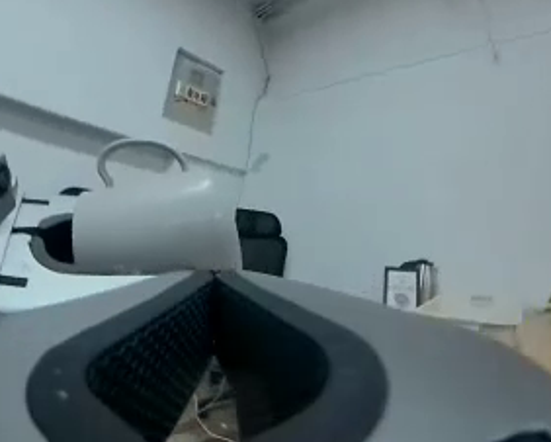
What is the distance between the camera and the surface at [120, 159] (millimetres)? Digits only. 1558
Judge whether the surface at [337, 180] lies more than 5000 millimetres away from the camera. no
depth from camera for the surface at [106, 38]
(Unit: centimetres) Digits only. 127.1
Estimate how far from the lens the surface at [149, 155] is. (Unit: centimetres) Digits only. 169.9
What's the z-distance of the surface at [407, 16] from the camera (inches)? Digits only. 61.8
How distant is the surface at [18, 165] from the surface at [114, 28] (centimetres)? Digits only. 96.9
